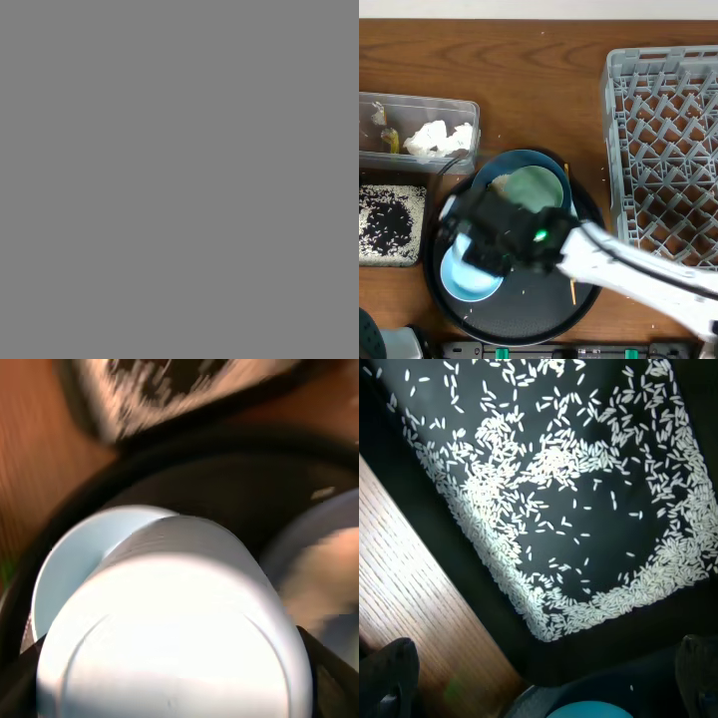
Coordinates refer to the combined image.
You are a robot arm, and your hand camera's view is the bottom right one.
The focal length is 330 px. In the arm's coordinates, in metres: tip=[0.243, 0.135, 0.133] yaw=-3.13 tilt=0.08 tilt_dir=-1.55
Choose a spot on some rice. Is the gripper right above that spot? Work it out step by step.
Rice: pixel (565, 469)
Where the gripper would land: (548, 514)
Error right in the image ≈ 0.010 m
Error up in the image ≈ 0.032 m
Image right, in the arm's axes = (cos(yaw), sin(yaw)) = (cos(-3.13), sin(-3.13)) = (-1.000, -0.012)
Image up, in the arm's axes = (-sin(yaw), cos(yaw)) = (0.012, -1.000)
Move = error right * image right + error up * image up = 0.010 * (-1.000, -0.012) + 0.032 * (0.012, -1.000) = (-0.010, -0.032) m
Target = tip + move = (0.243, 0.135) + (-0.010, -0.032) = (0.233, 0.103) m
Distance to move = sqrt((-0.010)^2 + (-0.032)^2) = 0.034 m
Lined up (within 0.02 m)? 0.034 >= 0.02, so no
